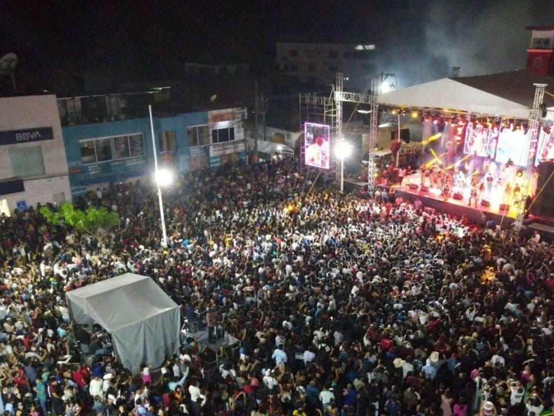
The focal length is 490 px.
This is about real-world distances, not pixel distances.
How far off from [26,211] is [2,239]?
3.03m

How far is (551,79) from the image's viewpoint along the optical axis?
2337cm

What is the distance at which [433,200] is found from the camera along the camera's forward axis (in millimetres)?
20355

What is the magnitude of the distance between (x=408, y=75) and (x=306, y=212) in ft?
124

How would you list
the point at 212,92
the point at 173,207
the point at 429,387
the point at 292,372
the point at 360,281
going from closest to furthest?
the point at 429,387 → the point at 292,372 → the point at 360,281 → the point at 173,207 → the point at 212,92

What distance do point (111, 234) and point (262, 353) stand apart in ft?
29.8

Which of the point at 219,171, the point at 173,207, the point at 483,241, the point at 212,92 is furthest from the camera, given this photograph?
the point at 212,92

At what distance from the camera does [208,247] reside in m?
14.8

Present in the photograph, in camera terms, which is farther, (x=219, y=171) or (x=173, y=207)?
(x=219, y=171)

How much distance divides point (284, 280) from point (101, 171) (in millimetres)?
13734

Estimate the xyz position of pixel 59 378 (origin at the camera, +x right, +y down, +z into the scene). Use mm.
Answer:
(-3985, 3124, 9193)

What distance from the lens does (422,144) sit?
25.6 meters

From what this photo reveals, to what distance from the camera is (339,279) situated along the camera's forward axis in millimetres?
12135

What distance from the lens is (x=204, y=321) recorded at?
38.3 ft

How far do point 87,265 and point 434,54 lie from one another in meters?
43.8

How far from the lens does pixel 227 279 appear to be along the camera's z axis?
1264 cm

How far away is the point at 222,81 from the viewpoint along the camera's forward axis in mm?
40871

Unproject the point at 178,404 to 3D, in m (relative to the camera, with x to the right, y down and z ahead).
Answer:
(-1.62, 3.23, 8.10)

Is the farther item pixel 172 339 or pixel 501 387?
pixel 172 339

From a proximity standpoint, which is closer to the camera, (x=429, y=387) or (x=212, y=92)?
(x=429, y=387)

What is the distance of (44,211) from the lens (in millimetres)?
18739

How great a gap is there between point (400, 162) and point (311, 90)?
64.9 ft

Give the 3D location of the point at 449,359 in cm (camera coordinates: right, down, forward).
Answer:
(313, 274, 866)
